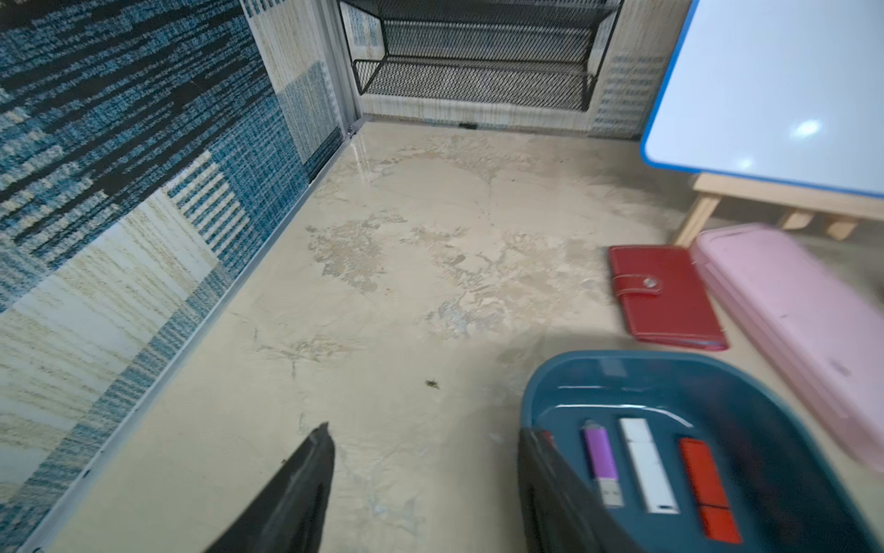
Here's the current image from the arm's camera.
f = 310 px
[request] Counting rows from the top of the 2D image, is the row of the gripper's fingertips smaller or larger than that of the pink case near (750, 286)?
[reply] The row number is larger for the gripper's fingertips.
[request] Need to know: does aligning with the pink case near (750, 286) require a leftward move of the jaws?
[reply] no
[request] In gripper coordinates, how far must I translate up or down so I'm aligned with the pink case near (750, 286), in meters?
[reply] It's 0.053 meters down in the gripper's frame.
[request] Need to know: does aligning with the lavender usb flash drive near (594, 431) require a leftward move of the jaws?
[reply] no
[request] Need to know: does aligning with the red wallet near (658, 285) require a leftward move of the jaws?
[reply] no
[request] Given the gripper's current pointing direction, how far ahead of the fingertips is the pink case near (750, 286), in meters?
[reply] Estimated 0.182 meters.
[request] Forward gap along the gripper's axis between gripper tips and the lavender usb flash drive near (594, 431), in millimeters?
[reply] Approximately 100 millimeters.
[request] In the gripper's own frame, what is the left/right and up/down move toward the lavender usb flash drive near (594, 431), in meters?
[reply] You'd move 0.128 meters right and 0.127 meters down.
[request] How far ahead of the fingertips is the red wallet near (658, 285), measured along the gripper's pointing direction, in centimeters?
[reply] Roughly 20.1 centimeters ahead of the tips.
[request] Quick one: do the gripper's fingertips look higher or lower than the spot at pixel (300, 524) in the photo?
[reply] In the photo, the gripper's fingertips appear higher than the spot at pixel (300, 524).
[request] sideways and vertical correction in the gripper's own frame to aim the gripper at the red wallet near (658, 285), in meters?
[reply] Go 0.223 meters right and 0.061 meters down.
